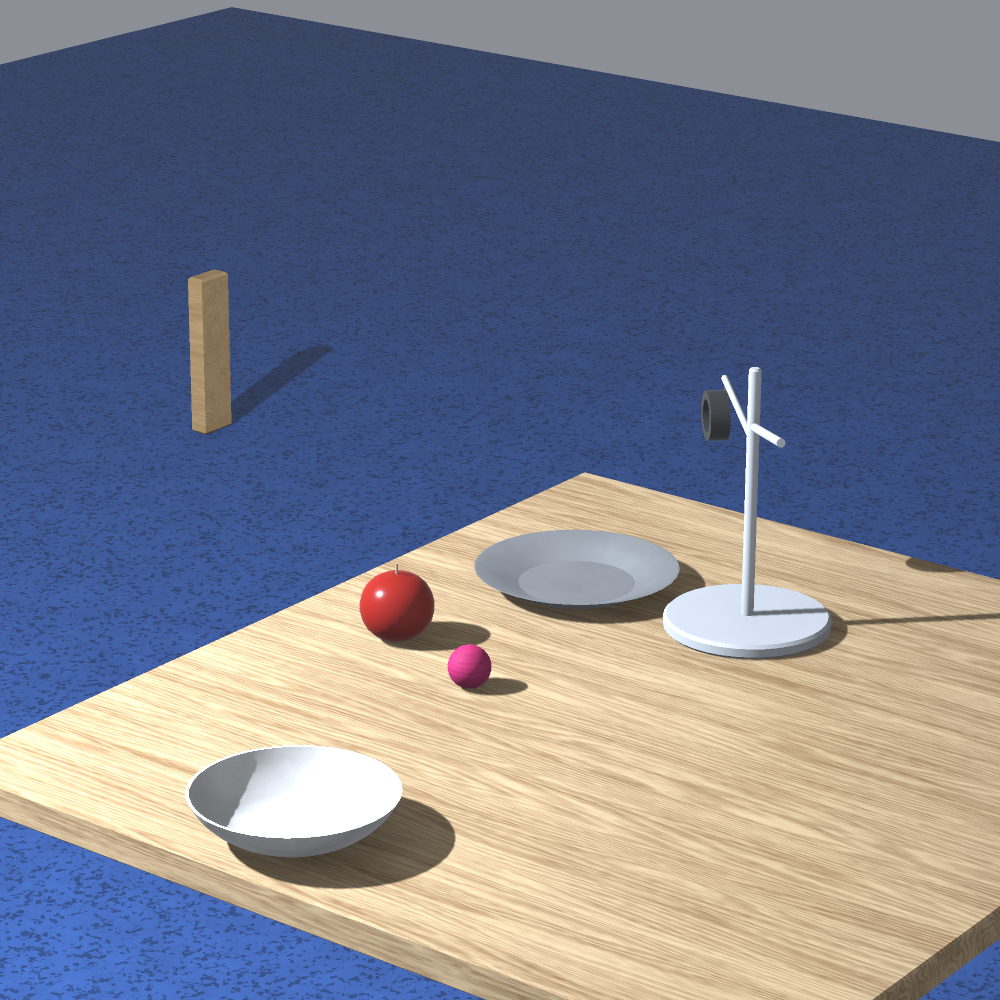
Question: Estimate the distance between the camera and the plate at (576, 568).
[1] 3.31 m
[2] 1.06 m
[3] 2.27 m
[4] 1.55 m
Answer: 1

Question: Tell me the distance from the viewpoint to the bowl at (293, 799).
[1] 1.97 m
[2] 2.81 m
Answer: 2

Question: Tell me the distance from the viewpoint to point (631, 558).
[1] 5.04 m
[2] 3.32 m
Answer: 2

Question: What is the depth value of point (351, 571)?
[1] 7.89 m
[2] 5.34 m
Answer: 2

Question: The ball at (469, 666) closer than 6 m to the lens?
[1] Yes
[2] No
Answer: 1

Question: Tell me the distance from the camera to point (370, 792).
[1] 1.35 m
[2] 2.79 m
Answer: 2

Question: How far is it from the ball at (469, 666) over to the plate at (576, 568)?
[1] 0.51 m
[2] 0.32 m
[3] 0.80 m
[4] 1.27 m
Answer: 2

